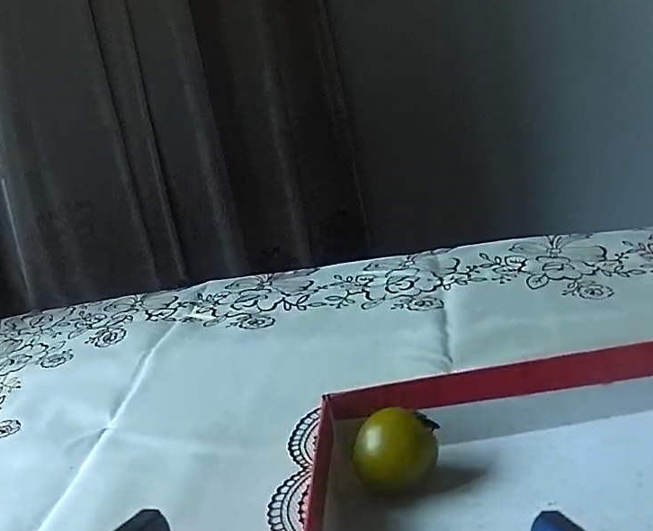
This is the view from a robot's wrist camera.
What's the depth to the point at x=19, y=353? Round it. Roughly 51 cm
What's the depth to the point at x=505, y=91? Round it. Roughly 110 cm
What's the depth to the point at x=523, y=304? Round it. Roughly 43 cm
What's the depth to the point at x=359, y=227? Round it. Roughly 133 cm
